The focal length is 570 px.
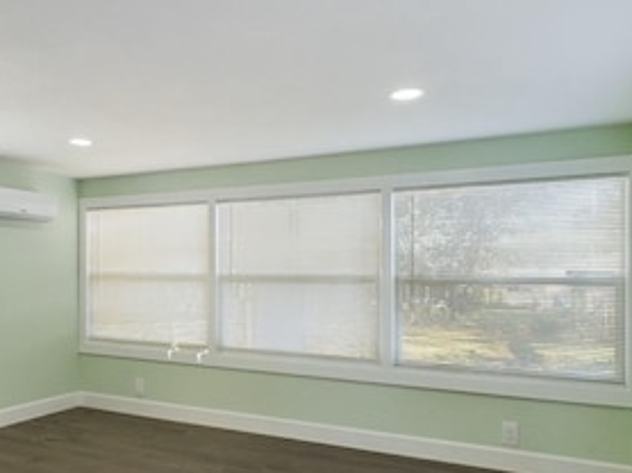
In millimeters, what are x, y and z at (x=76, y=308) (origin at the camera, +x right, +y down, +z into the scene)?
(-2405, 715, 5213)

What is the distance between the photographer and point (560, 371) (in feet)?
13.3

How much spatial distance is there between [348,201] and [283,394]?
1645mm

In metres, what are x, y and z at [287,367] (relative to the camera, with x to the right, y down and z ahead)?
(-0.28, 1.08, 4.61)

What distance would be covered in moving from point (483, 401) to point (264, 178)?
2.34 metres

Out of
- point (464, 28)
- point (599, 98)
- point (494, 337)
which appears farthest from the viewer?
point (494, 337)

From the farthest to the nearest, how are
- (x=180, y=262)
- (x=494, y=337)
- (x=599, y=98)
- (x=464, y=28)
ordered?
(x=180, y=262) > (x=494, y=337) > (x=599, y=98) > (x=464, y=28)

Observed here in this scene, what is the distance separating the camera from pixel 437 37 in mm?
2549

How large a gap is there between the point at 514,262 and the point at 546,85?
53.0 inches

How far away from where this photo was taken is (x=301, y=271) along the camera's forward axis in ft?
15.4

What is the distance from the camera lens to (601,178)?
410 cm

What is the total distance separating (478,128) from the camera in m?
4.04

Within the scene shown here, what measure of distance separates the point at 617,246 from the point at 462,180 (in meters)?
0.99

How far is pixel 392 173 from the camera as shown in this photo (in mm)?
4469

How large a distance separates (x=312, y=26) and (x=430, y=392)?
9.31 feet

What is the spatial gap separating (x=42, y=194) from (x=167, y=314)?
158cm

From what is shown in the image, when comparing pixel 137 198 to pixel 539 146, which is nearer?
pixel 539 146

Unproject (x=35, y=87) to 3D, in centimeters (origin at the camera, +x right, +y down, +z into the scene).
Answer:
(-149, -79, 278)

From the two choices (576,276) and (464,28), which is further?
(576,276)

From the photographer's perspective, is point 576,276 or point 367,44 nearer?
point 367,44

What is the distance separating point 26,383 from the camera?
4558 mm

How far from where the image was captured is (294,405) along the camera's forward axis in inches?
180

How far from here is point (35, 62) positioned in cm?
247
